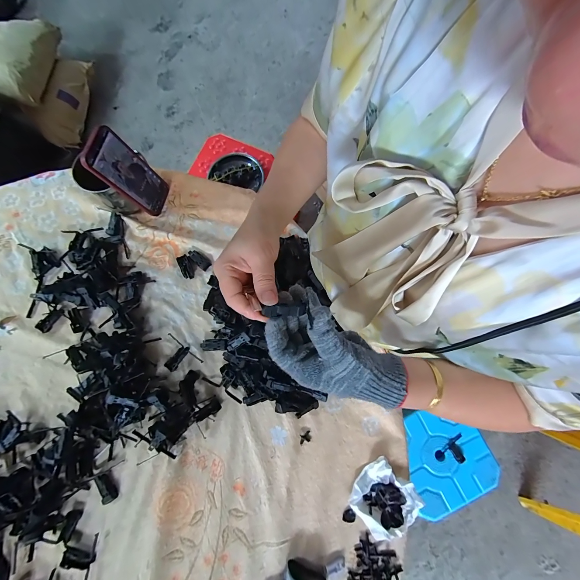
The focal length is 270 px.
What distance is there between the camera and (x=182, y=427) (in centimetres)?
45.6

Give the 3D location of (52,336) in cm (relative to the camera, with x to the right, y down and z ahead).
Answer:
(-44.9, 8.9, 50.5)

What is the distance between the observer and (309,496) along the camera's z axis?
0.45 metres

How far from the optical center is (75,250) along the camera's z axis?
52.3 centimetres

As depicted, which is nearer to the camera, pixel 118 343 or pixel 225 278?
pixel 225 278

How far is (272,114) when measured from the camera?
1.56 m

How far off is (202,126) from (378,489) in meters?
1.82

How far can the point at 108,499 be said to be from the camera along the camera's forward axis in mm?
447

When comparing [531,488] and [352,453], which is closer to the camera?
[352,453]

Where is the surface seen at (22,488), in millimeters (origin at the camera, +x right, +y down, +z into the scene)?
(-446, 332, 446)

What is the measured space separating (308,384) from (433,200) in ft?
0.62

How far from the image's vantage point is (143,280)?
0.52m

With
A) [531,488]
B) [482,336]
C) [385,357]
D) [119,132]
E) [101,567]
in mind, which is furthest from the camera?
[119,132]

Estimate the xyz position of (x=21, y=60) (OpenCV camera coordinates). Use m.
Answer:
(-1.351, -1.155, 1.345)

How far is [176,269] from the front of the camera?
1.739ft

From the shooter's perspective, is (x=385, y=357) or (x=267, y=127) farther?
(x=267, y=127)

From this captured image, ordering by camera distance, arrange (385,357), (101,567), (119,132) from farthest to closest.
(119,132)
(101,567)
(385,357)

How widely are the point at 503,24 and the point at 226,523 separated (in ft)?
2.16

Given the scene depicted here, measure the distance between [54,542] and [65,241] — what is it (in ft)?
1.73

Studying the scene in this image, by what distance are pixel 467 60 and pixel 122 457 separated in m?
0.67

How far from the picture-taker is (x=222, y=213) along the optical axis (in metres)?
0.55

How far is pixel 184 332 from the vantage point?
504 millimetres

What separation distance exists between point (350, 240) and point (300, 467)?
40.1 centimetres
